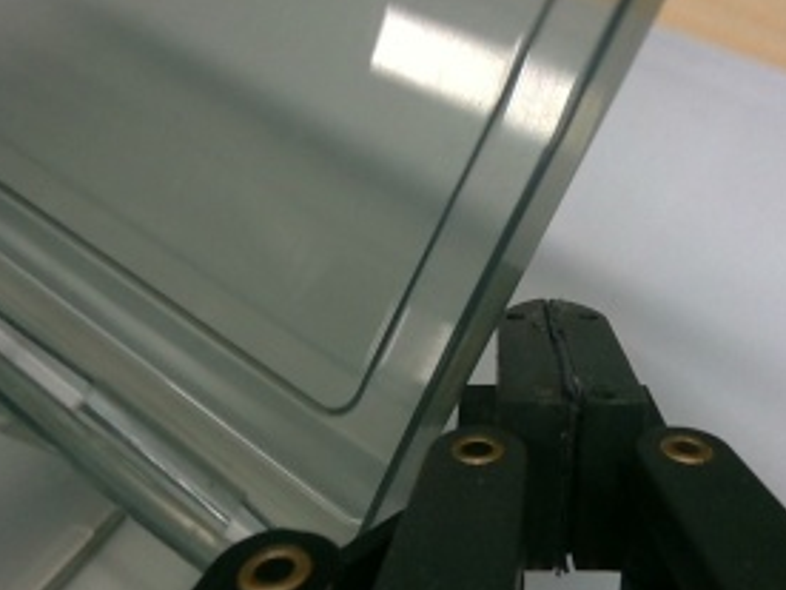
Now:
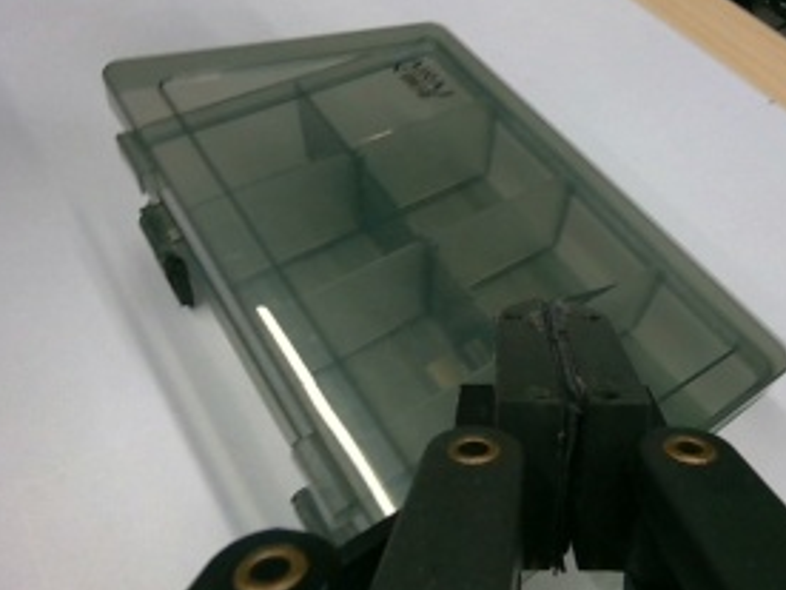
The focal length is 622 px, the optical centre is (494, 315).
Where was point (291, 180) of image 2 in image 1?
out of view
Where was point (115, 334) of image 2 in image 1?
out of view
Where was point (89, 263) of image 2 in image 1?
out of view
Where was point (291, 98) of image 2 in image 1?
out of view
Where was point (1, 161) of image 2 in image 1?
out of view
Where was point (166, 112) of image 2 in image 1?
out of view
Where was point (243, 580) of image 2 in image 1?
on the gripper
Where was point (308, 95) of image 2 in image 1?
out of view
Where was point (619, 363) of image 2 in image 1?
on the gripper
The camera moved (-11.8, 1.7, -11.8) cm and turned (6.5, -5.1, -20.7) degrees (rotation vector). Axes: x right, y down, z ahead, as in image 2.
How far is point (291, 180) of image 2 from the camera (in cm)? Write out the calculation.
In image 1: out of view, so can't triangulate
Depth ≈ 21.4 cm
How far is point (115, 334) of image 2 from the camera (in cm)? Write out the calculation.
In image 1: out of view, so can't triangulate
Depth ≈ 21.7 cm
